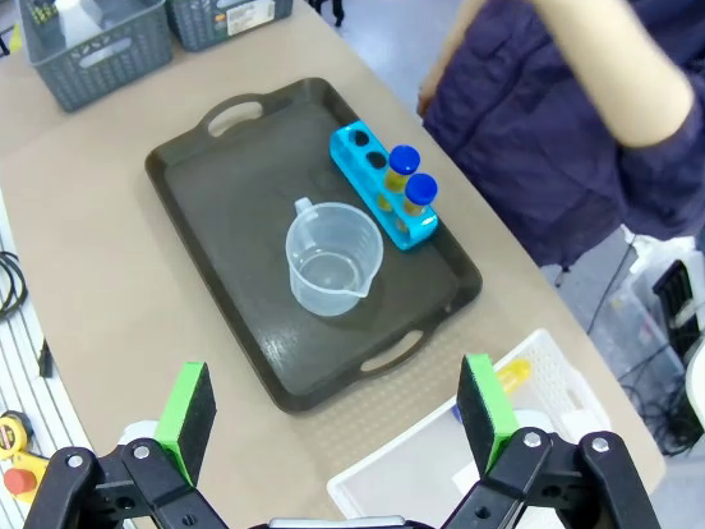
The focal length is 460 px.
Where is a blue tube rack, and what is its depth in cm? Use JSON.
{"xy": [358, 152], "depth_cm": 56.3}
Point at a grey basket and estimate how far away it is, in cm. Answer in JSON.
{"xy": [133, 46], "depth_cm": 60.7}
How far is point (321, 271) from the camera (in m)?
0.558
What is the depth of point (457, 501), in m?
0.459
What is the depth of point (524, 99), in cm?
54.0
